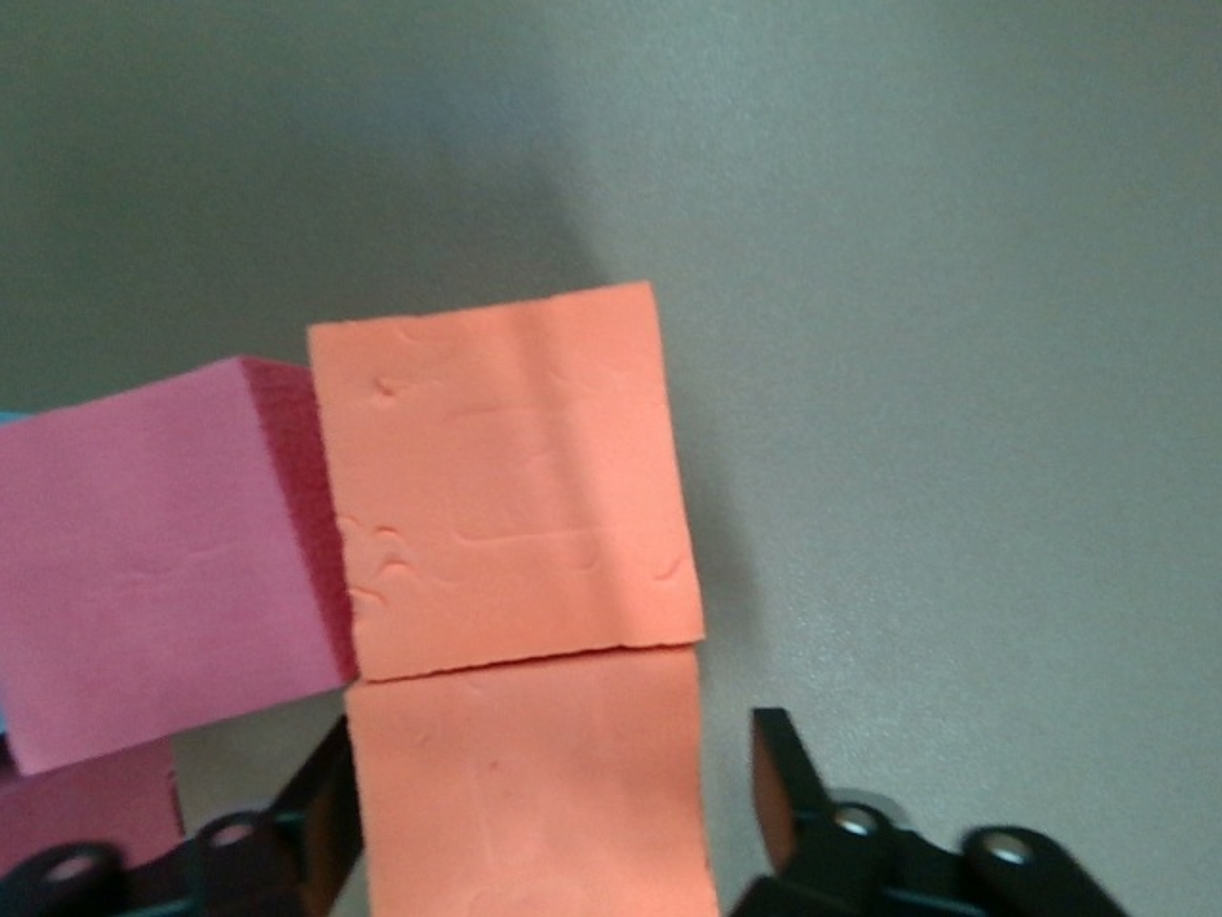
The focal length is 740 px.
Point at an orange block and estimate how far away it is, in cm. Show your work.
Location: (539, 812)
Edge pixels: (361, 811), (700, 781)
Size in the image = √((700 − 361)² + (811 − 781)²) = 340 px
Physical size ≈ 5.8 cm
Depth = focal length × physical size / size in the image = 740 × 5.8 / 340 = 12.6 cm
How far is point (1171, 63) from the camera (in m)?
0.18
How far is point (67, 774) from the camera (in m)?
0.15
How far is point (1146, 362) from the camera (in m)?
0.18
